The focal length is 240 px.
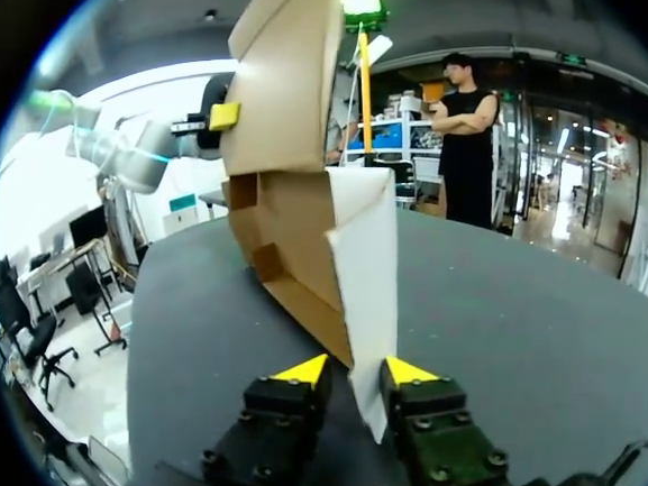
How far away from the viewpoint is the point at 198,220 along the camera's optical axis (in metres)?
2.54

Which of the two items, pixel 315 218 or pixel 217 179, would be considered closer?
pixel 315 218

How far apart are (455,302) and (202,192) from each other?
121.40 inches

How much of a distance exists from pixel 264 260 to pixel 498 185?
9.039ft

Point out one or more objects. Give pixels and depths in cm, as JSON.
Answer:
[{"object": "box", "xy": [280, 203], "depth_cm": 24.2}]

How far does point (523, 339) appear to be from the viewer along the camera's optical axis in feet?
0.49

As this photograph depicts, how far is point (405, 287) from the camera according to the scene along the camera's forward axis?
26.5 centimetres

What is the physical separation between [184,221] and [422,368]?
2887 mm

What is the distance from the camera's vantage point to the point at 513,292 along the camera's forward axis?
0.727 feet

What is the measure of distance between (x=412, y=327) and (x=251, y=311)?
17.2cm

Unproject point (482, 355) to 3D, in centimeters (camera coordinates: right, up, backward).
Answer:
(13.1, -9.2, -14.7)

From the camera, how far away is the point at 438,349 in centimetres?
16.5

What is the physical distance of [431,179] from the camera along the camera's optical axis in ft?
7.96

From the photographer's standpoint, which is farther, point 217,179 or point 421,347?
point 217,179

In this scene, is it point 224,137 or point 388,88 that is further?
point 388,88

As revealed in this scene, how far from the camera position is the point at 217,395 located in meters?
0.14

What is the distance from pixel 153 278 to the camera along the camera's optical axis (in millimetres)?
354

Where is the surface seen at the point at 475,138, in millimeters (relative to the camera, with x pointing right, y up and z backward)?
(802, 604, -1006)
